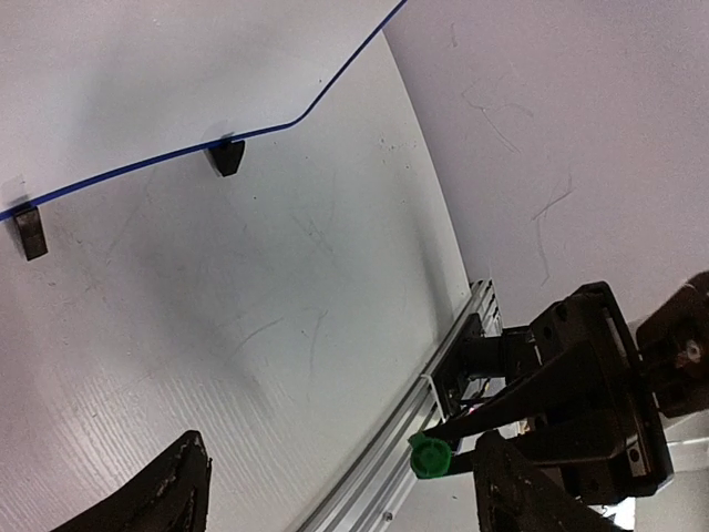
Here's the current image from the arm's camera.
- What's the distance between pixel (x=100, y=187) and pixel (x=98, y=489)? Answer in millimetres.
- It's about 183 millimetres.
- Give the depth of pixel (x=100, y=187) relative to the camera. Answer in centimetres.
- Close to 19.9 centimetres.
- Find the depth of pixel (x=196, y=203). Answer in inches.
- Approximately 10.1 inches.
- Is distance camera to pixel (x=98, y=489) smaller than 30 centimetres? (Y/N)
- Y
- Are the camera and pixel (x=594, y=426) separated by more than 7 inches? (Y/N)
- N
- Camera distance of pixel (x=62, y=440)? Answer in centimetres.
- 15.2 centimetres from the camera.
